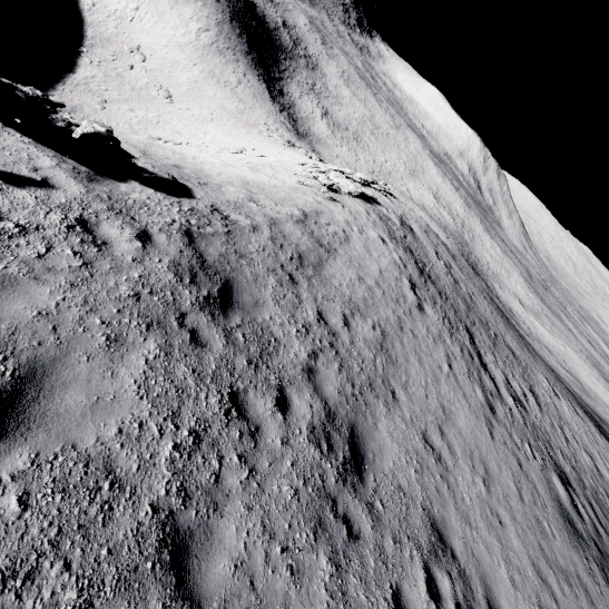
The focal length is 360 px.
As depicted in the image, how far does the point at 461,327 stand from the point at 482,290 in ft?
46.7

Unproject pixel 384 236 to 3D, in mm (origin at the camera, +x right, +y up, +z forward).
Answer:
(4234, 3657, 19154)

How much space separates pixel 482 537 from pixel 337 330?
5.77 metres

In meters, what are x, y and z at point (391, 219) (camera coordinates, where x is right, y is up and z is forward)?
(5.53, 5.48, 23.07)

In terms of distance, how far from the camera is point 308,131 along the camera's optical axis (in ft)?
231

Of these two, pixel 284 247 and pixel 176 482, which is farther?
pixel 284 247

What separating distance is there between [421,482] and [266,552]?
4634 millimetres

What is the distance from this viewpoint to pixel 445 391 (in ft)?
40.1

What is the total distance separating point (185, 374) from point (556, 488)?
14956mm

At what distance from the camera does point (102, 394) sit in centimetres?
455

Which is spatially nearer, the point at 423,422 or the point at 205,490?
the point at 205,490

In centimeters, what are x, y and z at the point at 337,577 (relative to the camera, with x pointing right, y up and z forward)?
(48, -402, 546)

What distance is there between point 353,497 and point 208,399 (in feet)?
10.6

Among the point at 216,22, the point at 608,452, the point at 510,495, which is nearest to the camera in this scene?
the point at 510,495

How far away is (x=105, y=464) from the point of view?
414cm

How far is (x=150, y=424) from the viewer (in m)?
4.77

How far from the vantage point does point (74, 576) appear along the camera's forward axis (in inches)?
135

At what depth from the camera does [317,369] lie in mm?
8054

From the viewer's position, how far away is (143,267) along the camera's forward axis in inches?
245

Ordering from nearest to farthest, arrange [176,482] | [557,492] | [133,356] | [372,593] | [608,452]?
[176,482]
[133,356]
[372,593]
[557,492]
[608,452]

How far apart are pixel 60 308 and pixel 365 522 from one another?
6.05m

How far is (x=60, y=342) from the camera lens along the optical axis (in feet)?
14.9

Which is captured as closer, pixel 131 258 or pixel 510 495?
pixel 131 258
